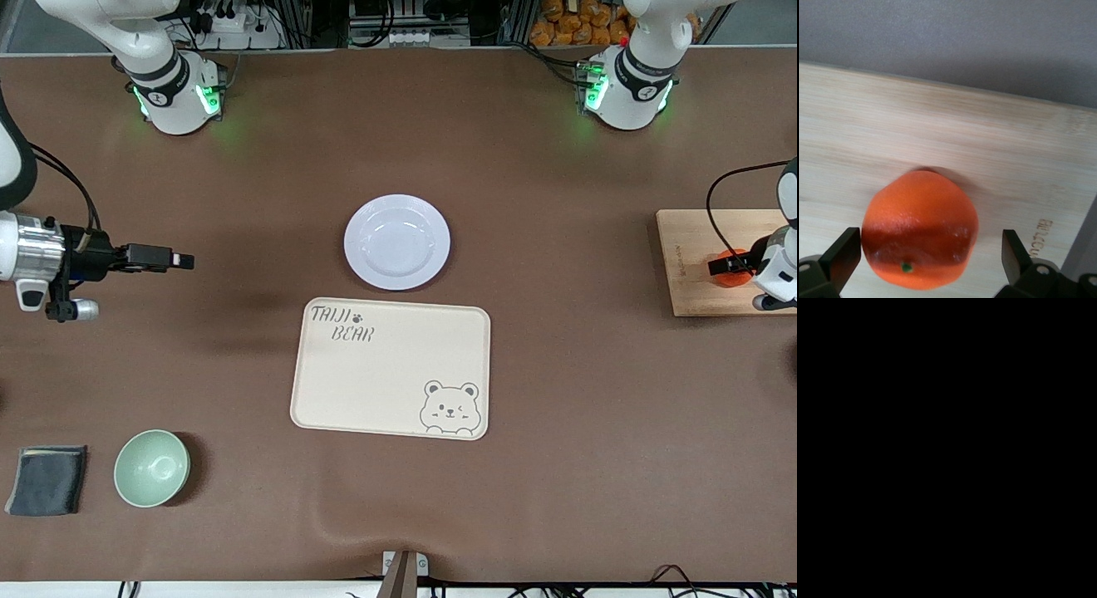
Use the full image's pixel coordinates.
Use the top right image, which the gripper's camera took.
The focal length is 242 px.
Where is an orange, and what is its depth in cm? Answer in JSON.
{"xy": [920, 230], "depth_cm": 13.0}
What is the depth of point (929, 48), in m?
0.154
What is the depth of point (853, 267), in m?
0.141
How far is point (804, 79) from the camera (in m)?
0.158
